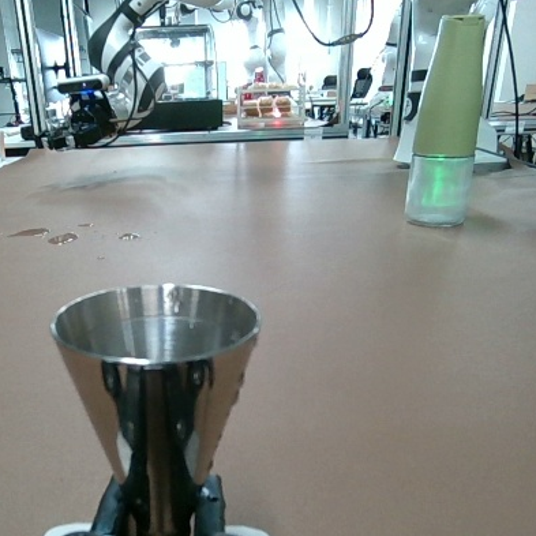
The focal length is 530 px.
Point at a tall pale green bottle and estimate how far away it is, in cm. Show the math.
Pixel: (443, 147)
Endpoints: (420, 115), (478, 123)
Size in pixels = √((478 − 420)² + (123 − 115)²) = 59 px
Physical size ≈ 6.5 cm
Depth = focal length × physical size / size in pixels = 530 × 6.5 / 59 = 58.4 cm
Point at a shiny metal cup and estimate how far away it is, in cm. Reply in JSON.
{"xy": [180, 379], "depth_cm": 10.4}
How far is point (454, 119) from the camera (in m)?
0.606
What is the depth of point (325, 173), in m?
1.081
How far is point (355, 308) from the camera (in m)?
0.429
